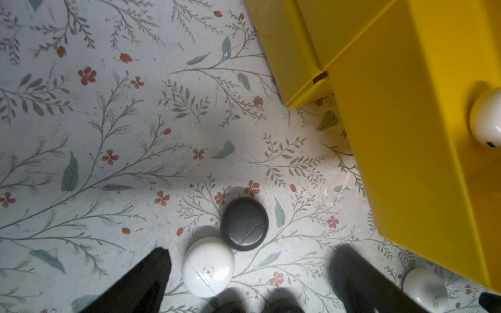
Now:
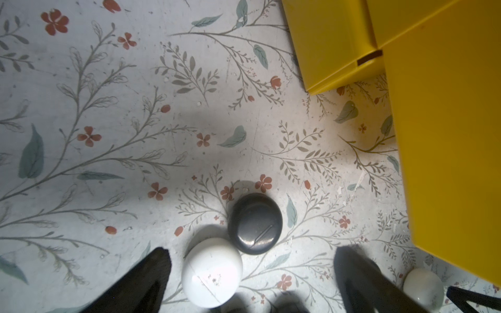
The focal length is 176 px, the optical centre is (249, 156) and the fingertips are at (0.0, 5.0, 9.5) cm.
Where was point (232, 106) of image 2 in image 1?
[221, 124]
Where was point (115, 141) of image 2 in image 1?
[129, 159]
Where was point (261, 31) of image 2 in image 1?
[243, 61]
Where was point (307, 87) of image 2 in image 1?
[285, 103]
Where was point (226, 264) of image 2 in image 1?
[219, 259]
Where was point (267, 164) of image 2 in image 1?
[255, 172]
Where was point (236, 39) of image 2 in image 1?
[222, 70]
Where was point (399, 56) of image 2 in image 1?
[341, 76]
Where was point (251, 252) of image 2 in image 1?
[240, 248]
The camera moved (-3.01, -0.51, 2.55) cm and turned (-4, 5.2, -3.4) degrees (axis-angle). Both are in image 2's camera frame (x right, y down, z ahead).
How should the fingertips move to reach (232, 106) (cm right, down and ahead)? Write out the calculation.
Same point in image 1: (221, 124)
Lens distortion: small
Corrected for the turn = (221, 124) rotated by (4, -5.2, 3.4) degrees = (206, 108)
Shift in x = 206 - 232 = -26 px
Pixels from centre = 206 - 249 = -43 px
Depth = (focal length * move right - pixels from centre * move ahead) / shift = (176 * (-3.01) - (-43) * 2.55) / (-26) = (-529.76 - (-109.65)) / (-26) = -420.11 / (-26) = 16.2 cm
Right of the camera: about -1.6 cm
Down from the camera: about -4.3 cm
Offset = (right, down, depth) - fingertips = (-1.6, -4.3, 16.2) - (0.0, 5.0, 9.5) = (-1.6, -9.3, 6.7) cm
Is that point where the fingertips would close? no
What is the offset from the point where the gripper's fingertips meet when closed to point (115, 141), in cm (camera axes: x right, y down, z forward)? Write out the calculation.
Same point in image 1: (129, 159)
Lens distortion: small
Corrected for the turn = (129, 159) rotated by (4, -5.2, 3.4) degrees = (104, 138)
Shift in x = 104 - 115 = -11 px
Pixels from centre = 104 - 249 = -145 px
Depth = (focal length * move right - pixels from centre * move ahead) / shift = (176 * (-3.01) - (-145) * 2.55) / (-11) = (-529.76 - (-369.75)) / (-11) = -160.01 / (-11) = 14.5 cm
Right of the camera = (x - centre x) * depth / focal length = (115 - 249) * 14.5 / 176 = -11.0 cm
Down from the camera = (y - centre y) * depth / focal length = (141 - 156) * 14.5 / 176 = -1.2 cm
Offset = (right, down, depth) - fingertips = (-11.0, -1.2, 14.5) - (0.0, 5.0, 9.5) = (-11.0, -6.2, 5.0) cm
Is that point where the fingertips would close? no
